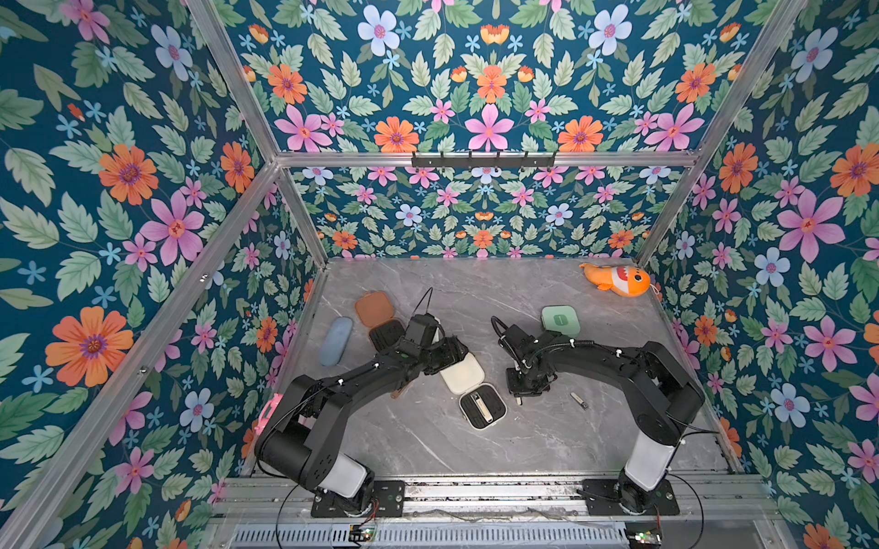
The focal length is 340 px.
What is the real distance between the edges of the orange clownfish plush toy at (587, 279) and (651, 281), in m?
0.190
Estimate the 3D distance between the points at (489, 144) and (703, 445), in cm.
95.4
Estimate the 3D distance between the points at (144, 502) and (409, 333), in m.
0.547
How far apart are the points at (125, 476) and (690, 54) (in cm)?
139.1
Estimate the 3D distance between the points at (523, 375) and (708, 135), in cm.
81.2
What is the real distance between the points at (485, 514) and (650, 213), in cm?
101.6
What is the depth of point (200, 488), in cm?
71.5
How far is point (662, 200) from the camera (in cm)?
107.9
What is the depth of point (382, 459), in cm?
81.1
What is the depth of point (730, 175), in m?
0.862
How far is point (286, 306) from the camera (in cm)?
105.3
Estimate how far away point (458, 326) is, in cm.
105.1
